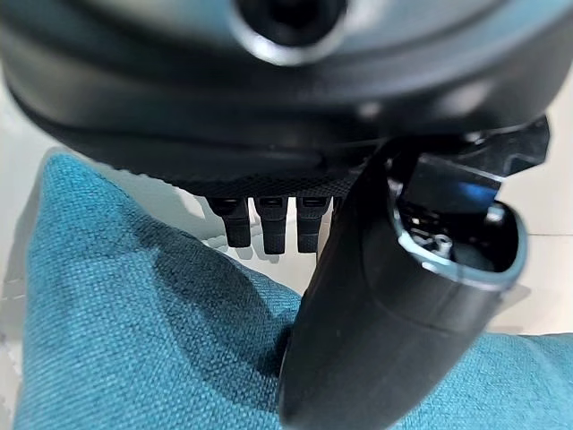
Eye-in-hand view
Query: Of the point at 389,380 and the point at 39,52, which one is farther from the camera? Answer in a sentence.
Result: It would be the point at 389,380.
Query: Work out how far the point at 295,181 is from the camera's viewpoint. Roughly is fine. Tell me briefly.
Result: Looks like 8cm.
Query: Find the distance between the point at 433,214 and the camera. Roughly is fine. Tell me briefly.
Result: Maybe 6cm.
Query: need distance the point at 295,181 to the point at 353,391
Roughly is fine. Tell me briefly.
Result: Somewhere around 6cm.
Query: Distance of the point at 389,380 relative to the point at 433,214? Roughly is fine. Tell me briefly.
Result: 4cm or so.
Query: Quick one: depth of the point at 353,391? Roughly is fine. Tell me briefly.
Result: Somewhere near 7cm.
